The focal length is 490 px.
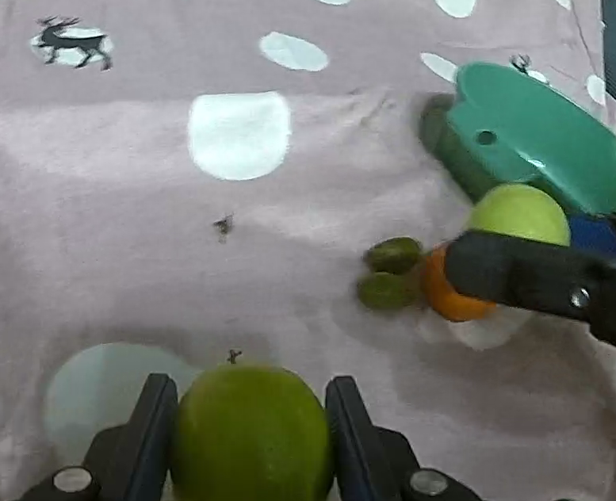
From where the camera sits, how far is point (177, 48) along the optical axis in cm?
37.2

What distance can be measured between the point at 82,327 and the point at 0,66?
228 mm

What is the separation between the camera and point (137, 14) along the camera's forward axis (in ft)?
1.321

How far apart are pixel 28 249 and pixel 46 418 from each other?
8.6 centimetres

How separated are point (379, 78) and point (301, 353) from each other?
1.063ft

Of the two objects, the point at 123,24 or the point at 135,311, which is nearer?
the point at 135,311

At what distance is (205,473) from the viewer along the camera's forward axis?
89 millimetres

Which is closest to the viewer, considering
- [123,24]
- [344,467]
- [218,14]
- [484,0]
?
[344,467]

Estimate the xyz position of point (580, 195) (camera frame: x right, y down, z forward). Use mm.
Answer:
(253, -52, 396)

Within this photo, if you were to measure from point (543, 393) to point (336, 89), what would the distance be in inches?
11.59

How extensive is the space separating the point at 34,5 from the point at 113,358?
1.268ft

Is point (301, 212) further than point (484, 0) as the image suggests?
No

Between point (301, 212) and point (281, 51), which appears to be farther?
point (281, 51)

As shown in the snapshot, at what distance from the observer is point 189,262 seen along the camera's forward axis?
231 millimetres

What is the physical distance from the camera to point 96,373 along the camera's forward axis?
17.2 cm

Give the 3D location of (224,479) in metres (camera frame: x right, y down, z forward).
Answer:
(-0.016, 0.045, 0.088)

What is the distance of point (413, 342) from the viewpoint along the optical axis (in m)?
0.239

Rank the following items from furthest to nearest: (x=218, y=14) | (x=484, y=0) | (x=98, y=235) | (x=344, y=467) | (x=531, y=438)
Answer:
(x=484, y=0), (x=218, y=14), (x=98, y=235), (x=531, y=438), (x=344, y=467)

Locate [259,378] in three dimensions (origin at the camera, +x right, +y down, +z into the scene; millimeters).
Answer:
(-10, 28, 103)

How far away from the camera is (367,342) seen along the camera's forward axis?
0.231 m

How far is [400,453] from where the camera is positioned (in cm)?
8.8

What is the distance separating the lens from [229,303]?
22.2 centimetres
